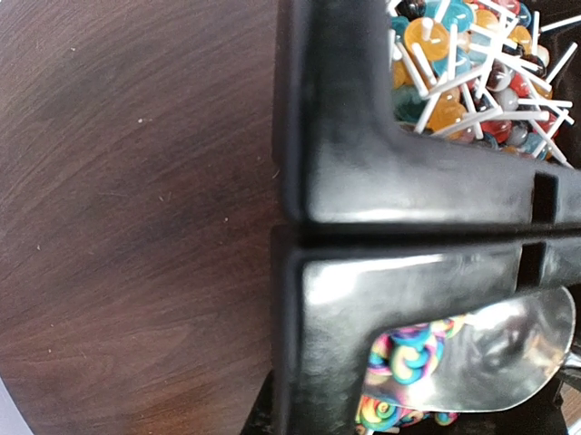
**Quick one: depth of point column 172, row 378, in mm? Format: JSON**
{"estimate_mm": 180}

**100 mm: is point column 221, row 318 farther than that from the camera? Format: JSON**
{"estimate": true}

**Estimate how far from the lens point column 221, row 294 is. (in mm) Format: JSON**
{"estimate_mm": 178}

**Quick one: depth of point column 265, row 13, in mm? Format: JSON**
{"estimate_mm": 174}

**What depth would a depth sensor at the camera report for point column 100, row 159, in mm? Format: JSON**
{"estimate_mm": 177}

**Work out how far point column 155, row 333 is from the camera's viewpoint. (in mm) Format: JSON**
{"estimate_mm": 179}

